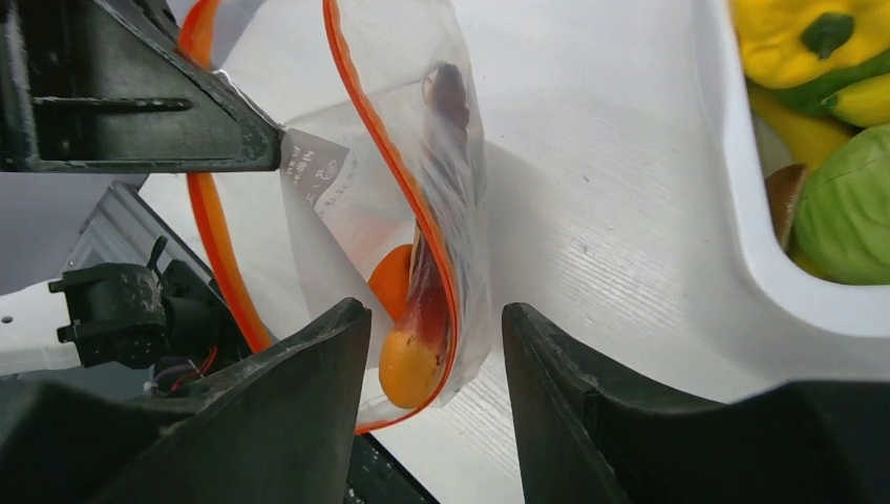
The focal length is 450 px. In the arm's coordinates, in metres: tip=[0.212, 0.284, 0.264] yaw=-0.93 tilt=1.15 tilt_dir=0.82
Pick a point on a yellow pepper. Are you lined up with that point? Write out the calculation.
Yellow pepper: pixel (805, 37)
Where the gripper would land if lowered straight down: (550, 341)
Gap right in the picture ≈ 0.157 m
Gap up in the picture ≈ 0.141 m
Picture right, in the arm's axes = (cos(yaw), sin(yaw)) = (cos(-0.93), sin(-0.93)) = (0.598, -0.802)
Picture up, in the arm's axes = (-sin(yaw), cos(yaw)) = (0.802, 0.598)
Move = gap right * picture right + gap up * picture up = 0.157 * (0.598, -0.802) + 0.141 * (0.802, 0.598) = (0.207, -0.042) m
New position = tip + move = (0.212, 0.284) + (0.207, -0.042) = (0.419, 0.242) m
Distance to move = sqrt(0.207^2 + (-0.042)^2) = 0.211 m
Lined up (within 0.02 m)? 0.211 >= 0.02, so no
